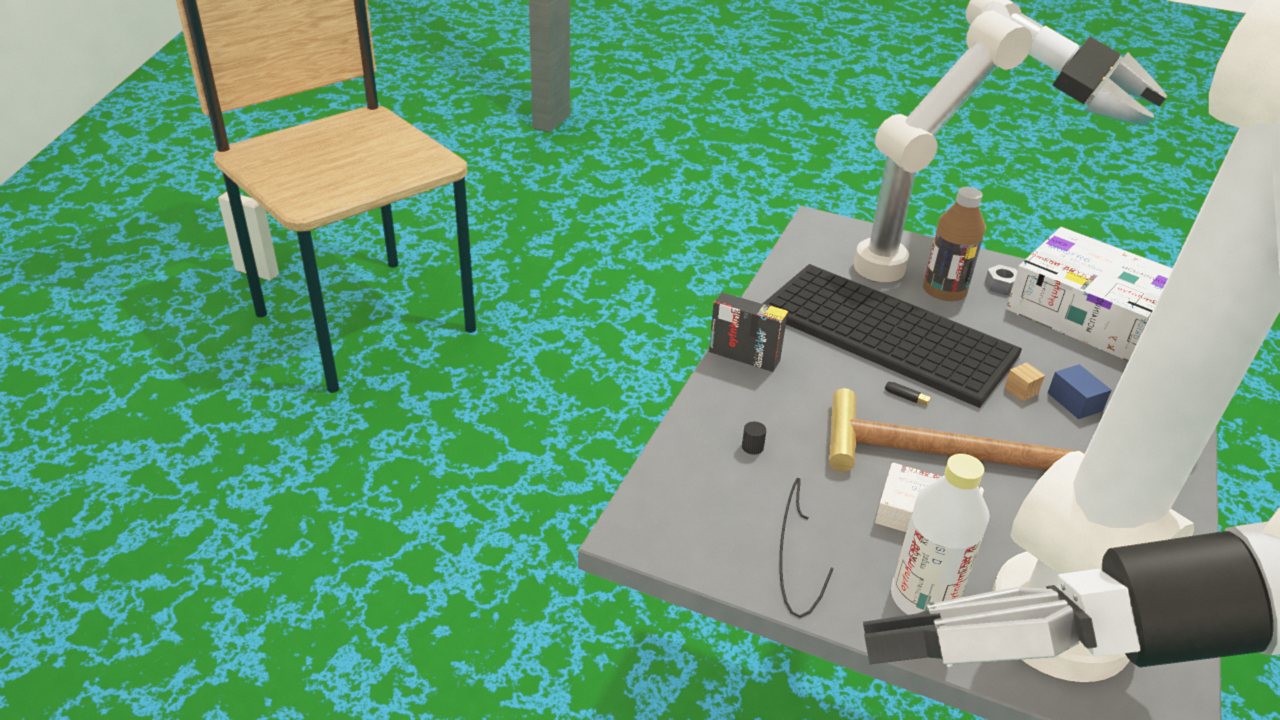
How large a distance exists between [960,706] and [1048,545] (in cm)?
16.8

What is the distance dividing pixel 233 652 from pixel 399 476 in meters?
0.498

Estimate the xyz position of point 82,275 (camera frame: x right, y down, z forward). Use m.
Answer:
(-1.477, -0.224, 2.739)

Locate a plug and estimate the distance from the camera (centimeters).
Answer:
(906, 393), 120.4 centimeters

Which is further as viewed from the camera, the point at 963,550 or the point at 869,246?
the point at 869,246

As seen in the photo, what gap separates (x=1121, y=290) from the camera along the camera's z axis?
1284 mm

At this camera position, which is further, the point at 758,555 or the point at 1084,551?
the point at 758,555

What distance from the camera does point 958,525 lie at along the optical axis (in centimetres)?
88.2

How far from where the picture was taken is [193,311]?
263.1 cm

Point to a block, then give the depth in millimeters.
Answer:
[1079, 391], 1182 millimeters

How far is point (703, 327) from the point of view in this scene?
8.717 ft

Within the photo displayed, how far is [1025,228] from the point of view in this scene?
3119 millimetres

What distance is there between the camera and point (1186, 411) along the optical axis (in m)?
0.767

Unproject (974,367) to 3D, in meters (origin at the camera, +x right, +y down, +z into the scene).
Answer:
(0.400, 0.009, 1.235)

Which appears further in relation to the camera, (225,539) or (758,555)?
(225,539)

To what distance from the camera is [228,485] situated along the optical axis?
2153 millimetres

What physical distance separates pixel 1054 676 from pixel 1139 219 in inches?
104.84

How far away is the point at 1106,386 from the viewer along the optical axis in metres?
1.191

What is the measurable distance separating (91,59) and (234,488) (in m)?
2.140
